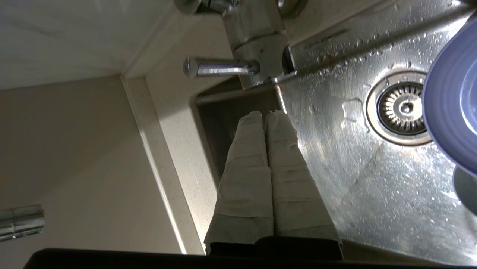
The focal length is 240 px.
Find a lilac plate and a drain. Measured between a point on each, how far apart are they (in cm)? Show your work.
Lilac plate: pixel (449, 94), depth ≈ 26.9 cm
Drain: pixel (395, 102), depth ≈ 36.6 cm
Difference across the image ≈ 0.5 cm
Depth difference = 36.6 - 26.9 = 9.7 cm
Total distance = √(difference across the image² + depth difference²) = √(0.5² + 9.7²) = 9.7 cm
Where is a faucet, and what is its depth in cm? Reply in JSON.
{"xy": [261, 64], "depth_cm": 17.7}
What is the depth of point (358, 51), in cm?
37.4
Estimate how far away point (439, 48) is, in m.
0.303
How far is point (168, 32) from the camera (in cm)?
36.1
